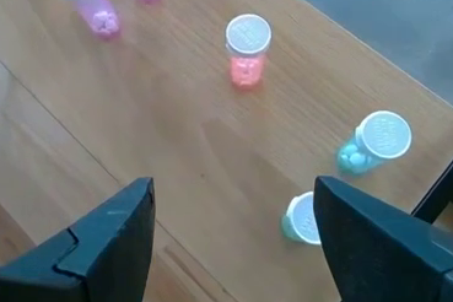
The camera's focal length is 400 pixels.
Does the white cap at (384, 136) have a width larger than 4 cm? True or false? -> False
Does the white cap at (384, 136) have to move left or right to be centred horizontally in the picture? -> Left
